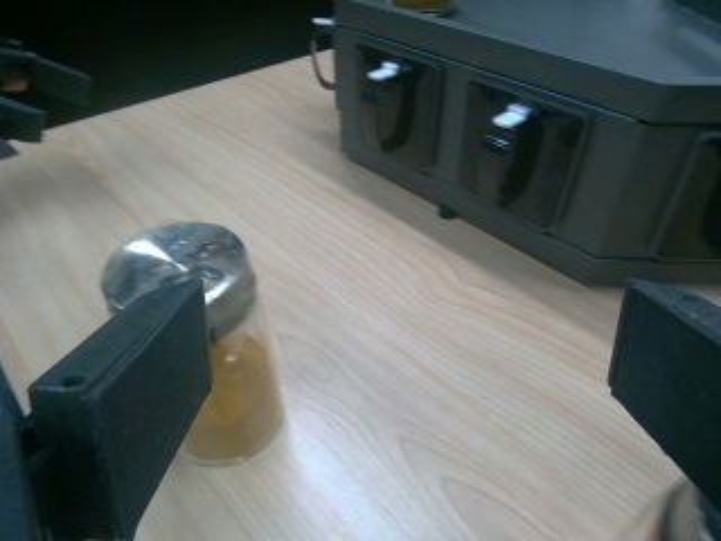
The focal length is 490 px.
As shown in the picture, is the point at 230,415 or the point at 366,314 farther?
the point at 366,314

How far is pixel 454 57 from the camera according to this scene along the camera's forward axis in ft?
1.088

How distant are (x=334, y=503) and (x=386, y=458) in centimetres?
3.5

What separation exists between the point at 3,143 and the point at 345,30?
39.9 cm

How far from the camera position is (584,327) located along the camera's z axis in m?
0.314

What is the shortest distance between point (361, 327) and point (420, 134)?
161 millimetres

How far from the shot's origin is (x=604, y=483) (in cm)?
23.5

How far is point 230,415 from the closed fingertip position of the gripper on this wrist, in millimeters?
150

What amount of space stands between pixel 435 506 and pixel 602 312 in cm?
17.8

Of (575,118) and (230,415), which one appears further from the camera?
(575,118)

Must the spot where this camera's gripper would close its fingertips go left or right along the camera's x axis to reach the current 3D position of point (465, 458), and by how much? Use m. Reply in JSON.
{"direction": "right", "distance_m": 0.043}

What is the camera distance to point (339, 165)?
1.568ft

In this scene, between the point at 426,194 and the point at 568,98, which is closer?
the point at 568,98

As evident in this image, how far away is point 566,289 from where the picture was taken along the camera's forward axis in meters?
0.342

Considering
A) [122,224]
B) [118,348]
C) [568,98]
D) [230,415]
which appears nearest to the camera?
[118,348]

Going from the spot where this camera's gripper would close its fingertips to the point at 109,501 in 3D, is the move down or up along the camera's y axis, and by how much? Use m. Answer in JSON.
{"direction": "down", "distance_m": 0.024}

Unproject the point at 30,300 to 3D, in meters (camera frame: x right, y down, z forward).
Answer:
(-0.219, 0.020, 0.327)

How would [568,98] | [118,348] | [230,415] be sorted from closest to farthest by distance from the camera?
1. [118,348]
2. [230,415]
3. [568,98]

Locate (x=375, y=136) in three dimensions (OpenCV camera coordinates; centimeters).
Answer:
(1.2, -11.2, 41.0)

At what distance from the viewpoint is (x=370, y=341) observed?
0.309 m

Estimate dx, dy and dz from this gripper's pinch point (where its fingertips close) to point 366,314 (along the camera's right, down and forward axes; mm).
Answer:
(-7, 22, 213)

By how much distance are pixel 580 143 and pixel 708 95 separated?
2.60 inches

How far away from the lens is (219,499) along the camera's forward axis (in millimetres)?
234

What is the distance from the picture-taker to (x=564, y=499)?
23.0 centimetres

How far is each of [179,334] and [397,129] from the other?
1.117 ft

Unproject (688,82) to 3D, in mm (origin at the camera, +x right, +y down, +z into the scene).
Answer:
(174, -100, 255)

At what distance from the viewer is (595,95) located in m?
0.275
